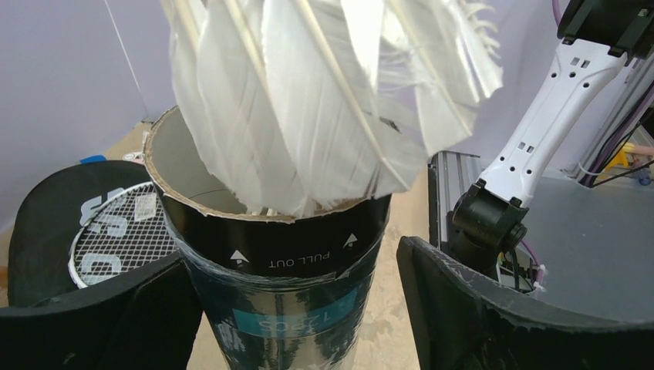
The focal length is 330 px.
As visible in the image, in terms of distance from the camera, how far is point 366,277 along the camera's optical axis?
103 mm

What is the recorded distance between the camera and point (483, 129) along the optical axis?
0.692 m

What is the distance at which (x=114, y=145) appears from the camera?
0.745 meters

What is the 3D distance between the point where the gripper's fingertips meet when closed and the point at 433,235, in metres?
0.466

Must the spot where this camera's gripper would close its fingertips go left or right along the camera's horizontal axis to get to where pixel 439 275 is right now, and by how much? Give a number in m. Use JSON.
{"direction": "right", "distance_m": 0.045}

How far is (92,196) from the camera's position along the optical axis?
57.2 centimetres

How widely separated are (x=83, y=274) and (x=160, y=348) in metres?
0.476

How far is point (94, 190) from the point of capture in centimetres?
58.2

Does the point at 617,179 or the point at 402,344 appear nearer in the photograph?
the point at 402,344

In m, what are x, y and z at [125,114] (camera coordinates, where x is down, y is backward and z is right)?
(-0.175, -0.782, -0.492)

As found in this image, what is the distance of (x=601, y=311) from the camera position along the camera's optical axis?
46.4cm

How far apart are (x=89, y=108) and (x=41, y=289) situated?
412 millimetres

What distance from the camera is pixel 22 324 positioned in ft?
0.182

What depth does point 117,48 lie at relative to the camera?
737mm

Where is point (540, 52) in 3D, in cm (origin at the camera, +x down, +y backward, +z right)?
(-23.6, -57.2, 36.3)

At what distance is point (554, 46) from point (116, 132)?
90.9 centimetres

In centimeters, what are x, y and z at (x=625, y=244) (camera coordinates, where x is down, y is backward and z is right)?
(9.6, -55.4, 49.7)

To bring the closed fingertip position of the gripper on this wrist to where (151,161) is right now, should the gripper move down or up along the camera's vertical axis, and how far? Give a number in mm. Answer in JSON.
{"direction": "up", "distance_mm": 32}

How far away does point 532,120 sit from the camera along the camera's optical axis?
0.393 meters

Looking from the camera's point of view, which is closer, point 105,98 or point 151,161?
point 151,161

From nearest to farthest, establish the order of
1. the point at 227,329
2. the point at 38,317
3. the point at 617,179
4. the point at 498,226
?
the point at 38,317 < the point at 227,329 < the point at 498,226 < the point at 617,179

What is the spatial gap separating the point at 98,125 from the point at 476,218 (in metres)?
0.765

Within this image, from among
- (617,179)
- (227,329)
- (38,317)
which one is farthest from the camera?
(617,179)

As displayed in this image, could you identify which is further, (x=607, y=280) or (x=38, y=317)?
(x=607, y=280)

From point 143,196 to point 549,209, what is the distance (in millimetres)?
747

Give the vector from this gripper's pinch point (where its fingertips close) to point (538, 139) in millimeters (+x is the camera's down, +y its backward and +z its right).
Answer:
(-83, -241, 253)

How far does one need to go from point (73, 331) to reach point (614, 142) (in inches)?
31.64
